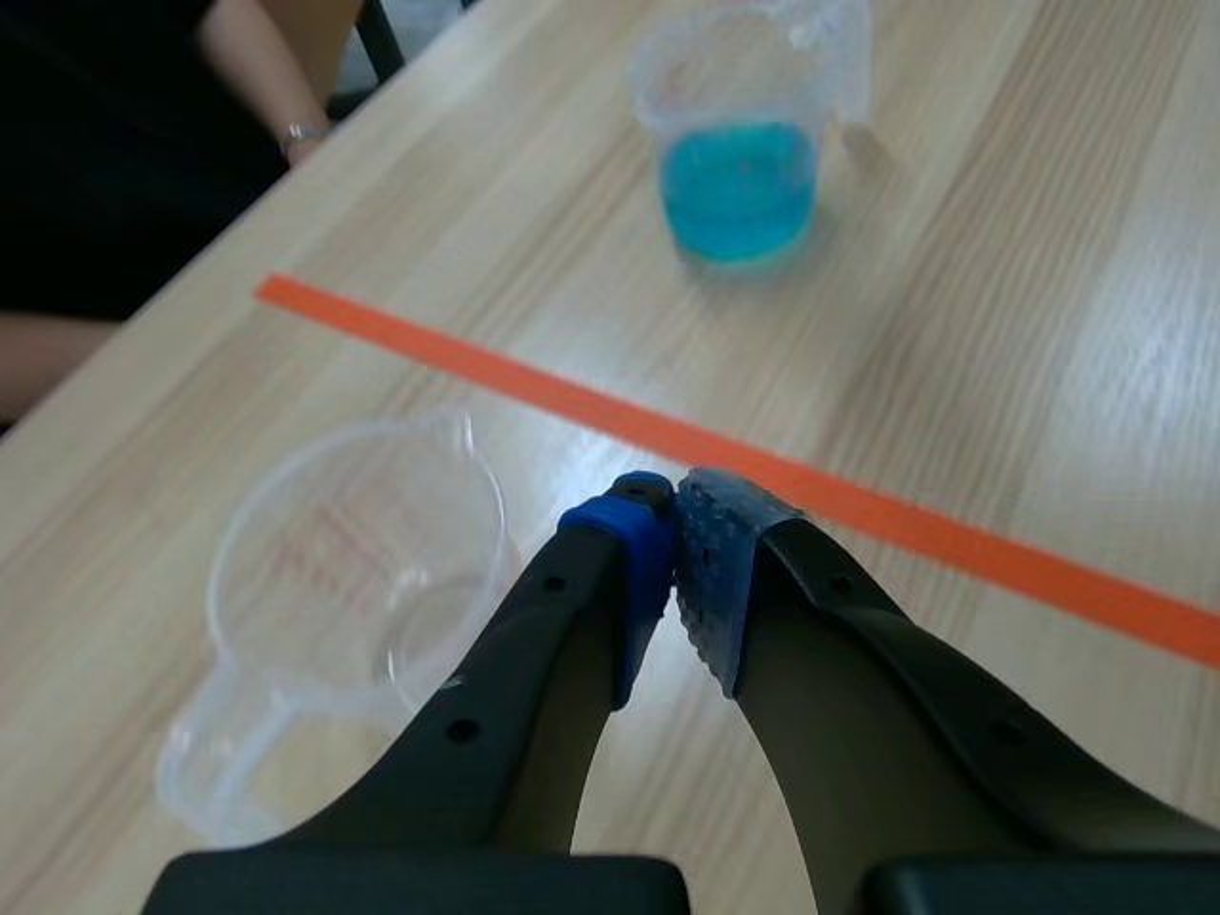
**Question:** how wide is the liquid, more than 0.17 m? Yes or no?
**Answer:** No

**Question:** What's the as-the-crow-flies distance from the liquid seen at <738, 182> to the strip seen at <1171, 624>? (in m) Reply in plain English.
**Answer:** The distance separating the liquid seen at <738, 182> and the strip seen at <1171, 624> is roughly 0.245 m.

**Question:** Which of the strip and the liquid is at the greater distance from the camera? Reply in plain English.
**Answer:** Of the strip and the liquid, the one farther from the camera is the liquid.

